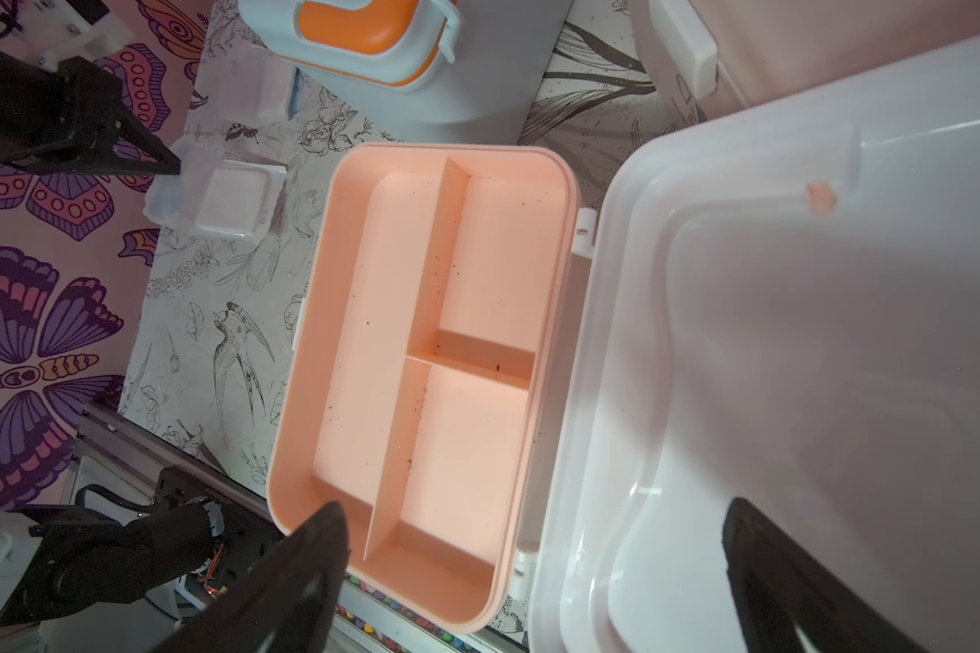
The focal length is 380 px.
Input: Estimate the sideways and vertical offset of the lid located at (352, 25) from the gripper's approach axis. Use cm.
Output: The alignment correction needed for the lid located at (352, 25) in gripper coordinates is 10.2 cm to the left and 12.4 cm up.
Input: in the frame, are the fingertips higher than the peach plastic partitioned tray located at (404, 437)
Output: No.
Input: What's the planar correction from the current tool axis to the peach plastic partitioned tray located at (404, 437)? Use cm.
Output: Aligning the claw with the peach plastic partitioned tray located at (404, 437) in the gripper's own frame takes 7.2 cm to the left and 6.7 cm down.
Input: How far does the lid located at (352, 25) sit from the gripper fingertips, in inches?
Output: The fingertips are 9.8 in from the lid located at (352, 25).
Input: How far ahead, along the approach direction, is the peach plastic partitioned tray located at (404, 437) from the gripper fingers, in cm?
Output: About 9.6 cm along the axis.
